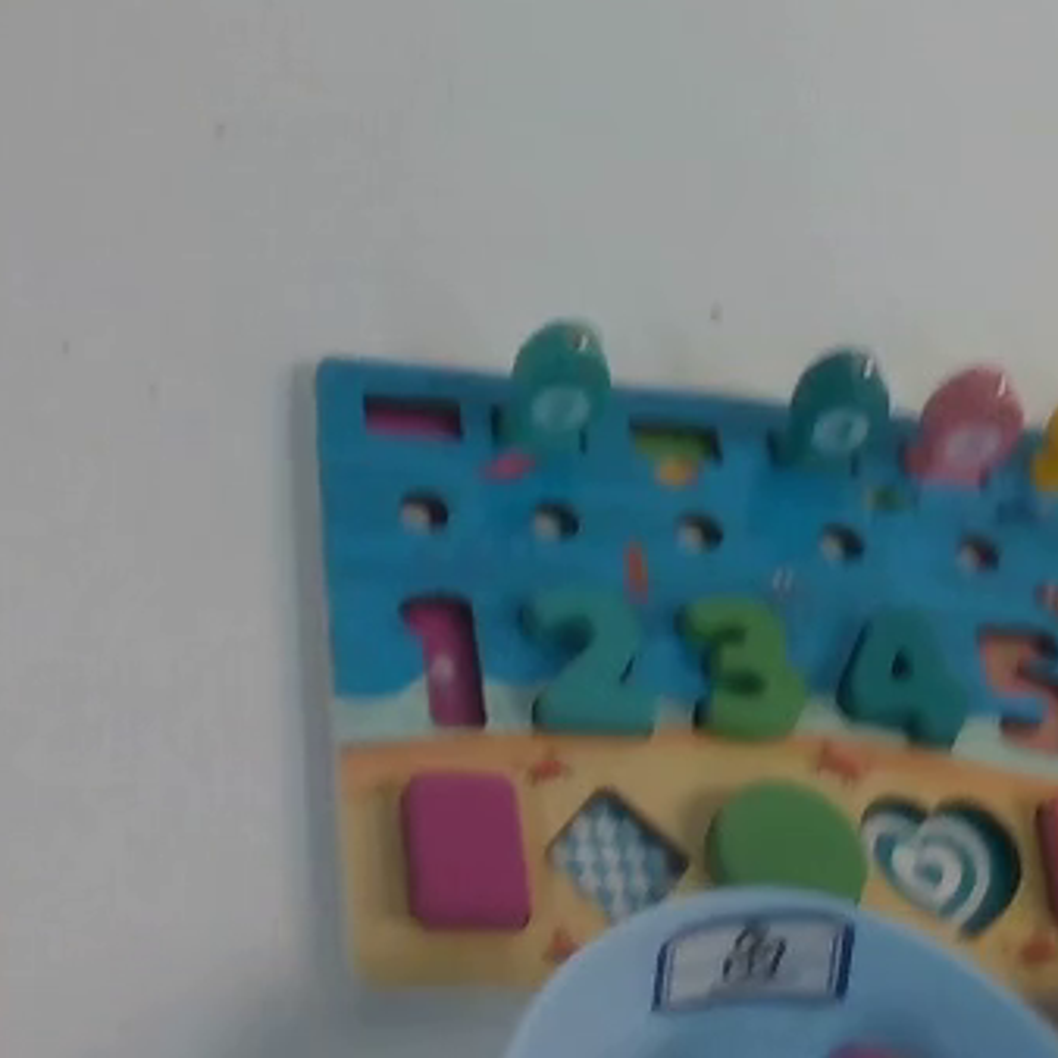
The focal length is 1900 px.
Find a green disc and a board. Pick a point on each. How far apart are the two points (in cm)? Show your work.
Green disc: at (780, 831), depth: about 39.5 cm
Board: at (668, 643), depth: about 43.1 cm
Gap across the image: about 4.0 cm
Depth gap = 43.1 - 39.5 = 3.6 cm
Total distance = sqrt(gap across the image^2 + depth gap^2) = sqrt(4.0^2 + 3.6^2) = 5.4 cm
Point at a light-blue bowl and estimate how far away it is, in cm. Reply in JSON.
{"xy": [708, 1003], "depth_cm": 34.8}
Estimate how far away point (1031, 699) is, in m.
0.448
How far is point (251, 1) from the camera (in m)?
0.585
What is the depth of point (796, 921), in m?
0.343
